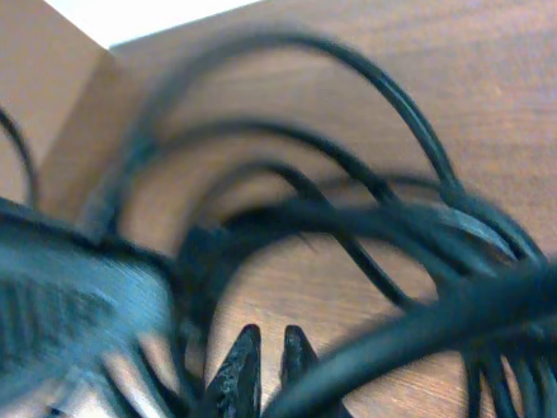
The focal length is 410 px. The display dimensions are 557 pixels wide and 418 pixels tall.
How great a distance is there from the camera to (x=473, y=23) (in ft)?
1.229

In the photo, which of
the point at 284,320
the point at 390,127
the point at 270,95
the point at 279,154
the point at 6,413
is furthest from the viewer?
the point at 270,95

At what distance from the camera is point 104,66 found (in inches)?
33.47

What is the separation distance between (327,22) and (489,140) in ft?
0.877

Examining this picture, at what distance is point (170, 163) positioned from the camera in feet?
1.819

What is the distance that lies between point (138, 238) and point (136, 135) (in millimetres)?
200

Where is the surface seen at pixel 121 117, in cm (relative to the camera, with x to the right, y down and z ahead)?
(-27.1, -15.7, 70.2)

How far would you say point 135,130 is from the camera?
0.653m

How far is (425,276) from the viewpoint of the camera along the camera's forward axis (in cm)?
30.2

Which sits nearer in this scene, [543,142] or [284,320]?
[543,142]

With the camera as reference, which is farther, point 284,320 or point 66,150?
point 66,150

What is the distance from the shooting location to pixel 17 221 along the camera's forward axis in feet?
0.380

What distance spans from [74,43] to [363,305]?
82.5 centimetres

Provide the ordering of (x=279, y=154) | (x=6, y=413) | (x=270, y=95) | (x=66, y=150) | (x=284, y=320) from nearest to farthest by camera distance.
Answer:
(x=6, y=413)
(x=284, y=320)
(x=279, y=154)
(x=270, y=95)
(x=66, y=150)

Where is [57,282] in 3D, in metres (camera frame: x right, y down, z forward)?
(-0.056, 0.019, 0.103)

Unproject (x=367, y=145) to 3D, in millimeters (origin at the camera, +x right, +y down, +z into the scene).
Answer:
(82, -59, 384)

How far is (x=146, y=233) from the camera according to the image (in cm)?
51.6

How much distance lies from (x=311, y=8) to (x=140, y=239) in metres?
0.369

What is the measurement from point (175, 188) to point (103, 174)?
0.196 metres

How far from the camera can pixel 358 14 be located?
1.543 feet

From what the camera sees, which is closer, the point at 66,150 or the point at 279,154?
the point at 279,154

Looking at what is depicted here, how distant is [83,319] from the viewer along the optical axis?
105mm

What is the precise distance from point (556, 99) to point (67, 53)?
858 millimetres
